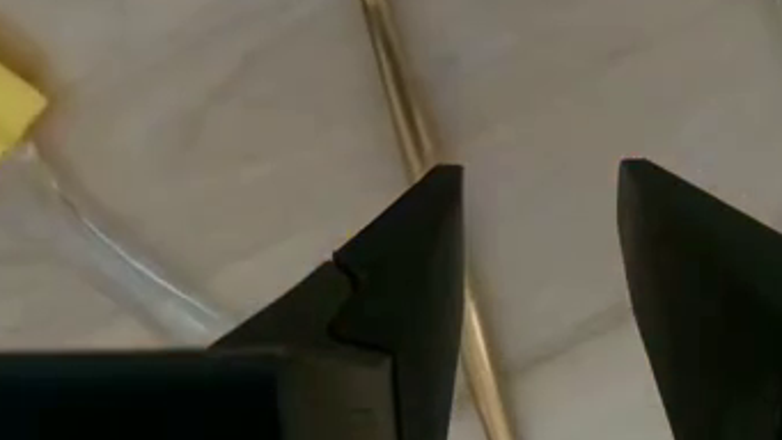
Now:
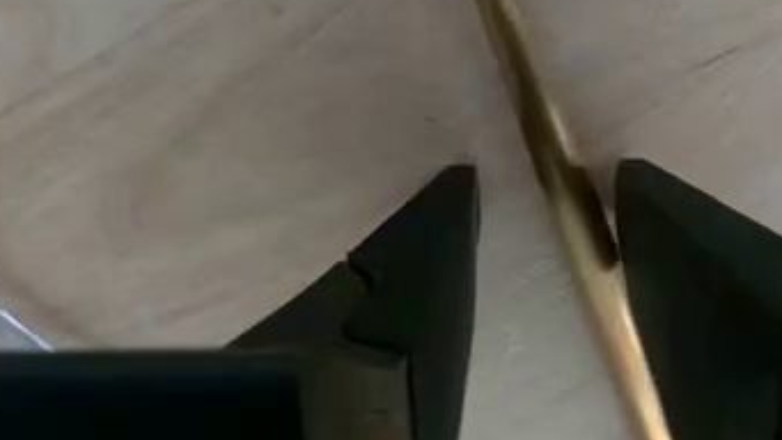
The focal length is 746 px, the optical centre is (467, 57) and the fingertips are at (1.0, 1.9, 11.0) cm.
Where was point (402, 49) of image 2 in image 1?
[343, 53]
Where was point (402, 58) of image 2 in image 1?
[345, 59]
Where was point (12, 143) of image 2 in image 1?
[94, 96]
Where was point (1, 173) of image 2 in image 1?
[87, 116]
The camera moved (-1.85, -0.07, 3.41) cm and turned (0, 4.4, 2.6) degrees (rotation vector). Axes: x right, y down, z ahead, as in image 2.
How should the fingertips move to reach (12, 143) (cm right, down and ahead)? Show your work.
In image 1: (94, 96)
Lens distortion: small
Corrected for the turn = (94, 96) rotated by (0, -4.4, -2.6) degrees = (22, 117)
Parallax in y = 117 - 143 = -26 px
Pixels from centre = 117 - 57 = 60 px
Depth = (focal length · move down - pixels from centre · move ahead) / parallax = (746 · (-0.07) - 60 · 3.41) / (-26) = (-52.22 - 204.6) / (-26) = -256.82 / (-26) = 9.9 cm
Right of the camera = (x - centre x) · depth / focal length = (12 - 467) · 9.9 / 746 = -6.0 cm
Down from the camera = (y - centre y) · depth / focal length = (143 - 57) · 9.9 / 746 = 1.1 cm
Offset = (right, down, depth) - fingertips = (-6.0, 1.1, 9.9) - (1.0, 1.9, 11.0) = (-7.0, -0.8, -1.1) cm
Between the fingers? no
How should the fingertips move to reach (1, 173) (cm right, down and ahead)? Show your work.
In image 1: (87, 116)
Lens distortion: small
Corrected for the turn = (87, 116) rotated by (0, -4.4, -2.6) degrees = (15, 138)
Parallax in y = 138 - 173 = -35 px
Pixels from centre = 138 - 57 = 81 px
Depth = (focal length · move down - pixels from centre · move ahead) / parallax = (746 · (-0.07) - 81 · 3.41) / (-35) = (-52.22 - 276.21) / (-35) = -328.43 / (-35) = 9.4 cm
Right of the camera = (x - centre x) · depth / focal length = (1 - 467) · 9.4 / 746 = -5.9 cm
Down from the camera = (y - centre y) · depth / focal length = (173 - 57) · 9.4 / 746 = 1.5 cm
Offset = (right, down, depth) - fingertips = (-5.9, 1.5, 9.4) - (1.0, 1.9, 11.0) = (-6.9, -0.4, -1.6) cm
Between the fingers? no
